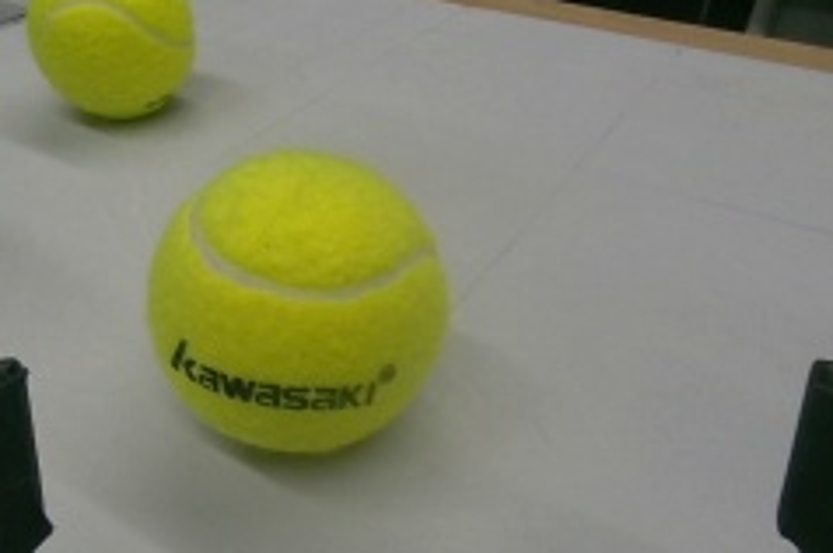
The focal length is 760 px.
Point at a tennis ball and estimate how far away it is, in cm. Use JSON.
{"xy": [299, 274], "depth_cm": 14.4}
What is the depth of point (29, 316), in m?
0.22
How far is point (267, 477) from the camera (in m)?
0.18
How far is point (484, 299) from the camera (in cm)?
22.7
